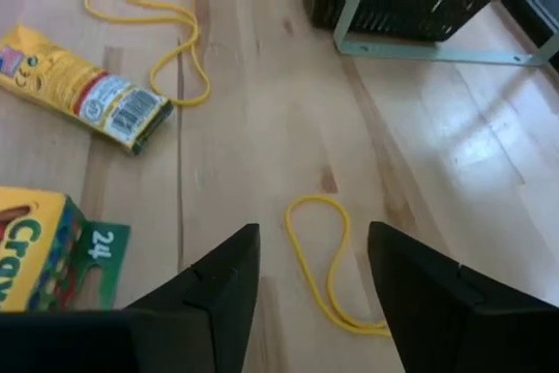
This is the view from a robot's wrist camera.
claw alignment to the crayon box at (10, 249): left by 11.1cm; down by 0.9cm
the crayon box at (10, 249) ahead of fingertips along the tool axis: 0.8cm
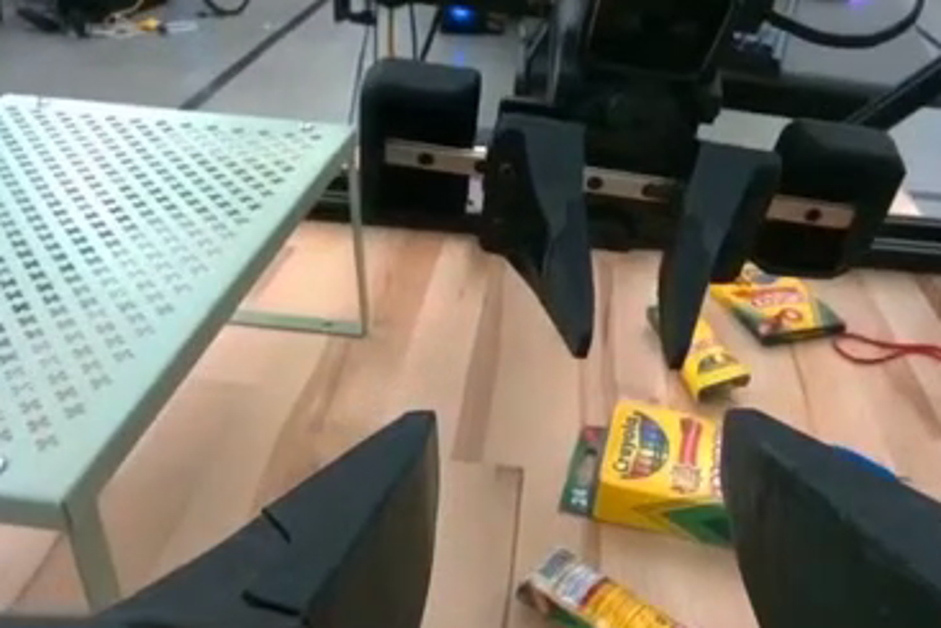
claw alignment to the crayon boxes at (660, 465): right by 6.9cm; down by 18.4cm
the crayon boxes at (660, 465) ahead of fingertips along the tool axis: 29.4cm
